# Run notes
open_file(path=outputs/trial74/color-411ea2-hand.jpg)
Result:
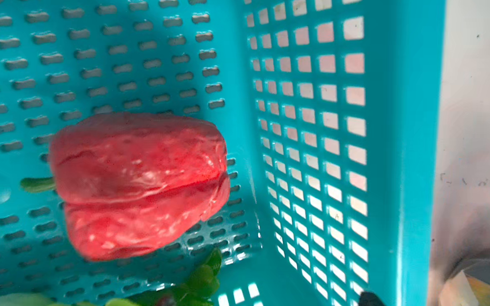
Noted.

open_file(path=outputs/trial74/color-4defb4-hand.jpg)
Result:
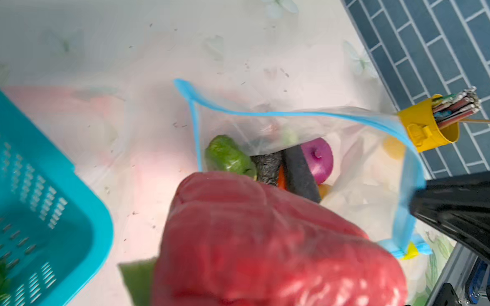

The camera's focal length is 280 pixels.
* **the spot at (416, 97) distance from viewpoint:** 0.662 m
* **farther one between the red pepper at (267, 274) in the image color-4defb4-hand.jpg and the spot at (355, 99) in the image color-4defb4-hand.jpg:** the spot at (355, 99) in the image color-4defb4-hand.jpg
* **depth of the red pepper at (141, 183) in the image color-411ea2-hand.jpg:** 0.121 m
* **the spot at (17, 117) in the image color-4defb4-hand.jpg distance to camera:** 0.209 m
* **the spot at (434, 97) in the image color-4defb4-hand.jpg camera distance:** 0.505 m
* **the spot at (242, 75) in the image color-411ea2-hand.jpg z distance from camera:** 0.170 m
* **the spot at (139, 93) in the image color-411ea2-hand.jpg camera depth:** 0.160 m
